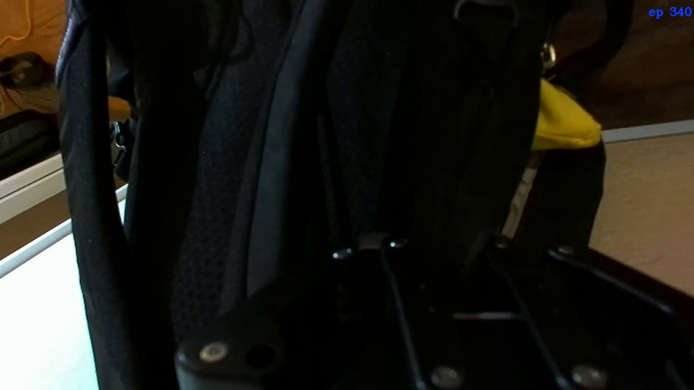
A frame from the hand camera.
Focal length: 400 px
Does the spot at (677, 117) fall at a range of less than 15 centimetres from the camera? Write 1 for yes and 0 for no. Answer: 0
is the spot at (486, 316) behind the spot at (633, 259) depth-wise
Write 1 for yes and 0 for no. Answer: 0
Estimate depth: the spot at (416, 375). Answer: 6.9 centimetres
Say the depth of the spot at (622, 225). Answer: 26.9 centimetres
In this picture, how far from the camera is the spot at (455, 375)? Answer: 6.9 centimetres
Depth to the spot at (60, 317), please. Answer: 42.7 centimetres
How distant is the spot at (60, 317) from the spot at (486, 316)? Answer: 48.6 centimetres
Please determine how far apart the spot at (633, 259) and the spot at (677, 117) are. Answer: 14.4 centimetres
